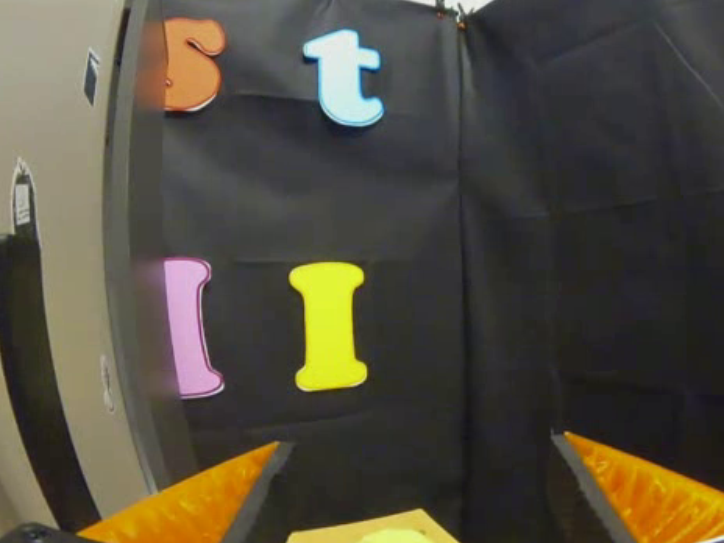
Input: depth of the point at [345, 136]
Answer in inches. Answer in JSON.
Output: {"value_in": 36.7}
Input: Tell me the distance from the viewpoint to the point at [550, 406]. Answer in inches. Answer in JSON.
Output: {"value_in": 31.1}
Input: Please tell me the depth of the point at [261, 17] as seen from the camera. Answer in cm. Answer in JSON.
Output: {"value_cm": 87.1}
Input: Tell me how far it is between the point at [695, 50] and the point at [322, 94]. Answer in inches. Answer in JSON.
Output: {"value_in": 26.6}
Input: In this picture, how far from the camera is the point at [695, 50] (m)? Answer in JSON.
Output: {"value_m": 0.508}
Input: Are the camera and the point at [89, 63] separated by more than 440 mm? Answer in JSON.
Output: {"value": false}
